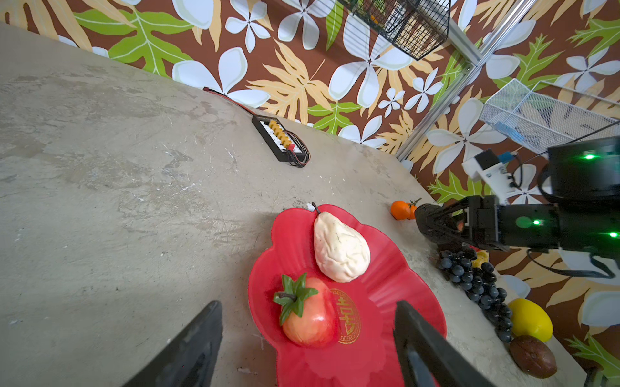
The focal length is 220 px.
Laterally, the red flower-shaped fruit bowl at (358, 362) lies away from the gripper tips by 2in right.
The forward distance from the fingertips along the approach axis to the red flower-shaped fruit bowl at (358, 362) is 3in.
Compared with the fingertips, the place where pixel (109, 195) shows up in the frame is higher.
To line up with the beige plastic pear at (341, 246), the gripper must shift right.
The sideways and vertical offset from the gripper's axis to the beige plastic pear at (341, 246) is 2in right and 3in down.
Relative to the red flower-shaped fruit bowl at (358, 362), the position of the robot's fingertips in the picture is higher.
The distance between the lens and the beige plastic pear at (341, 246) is 10in.
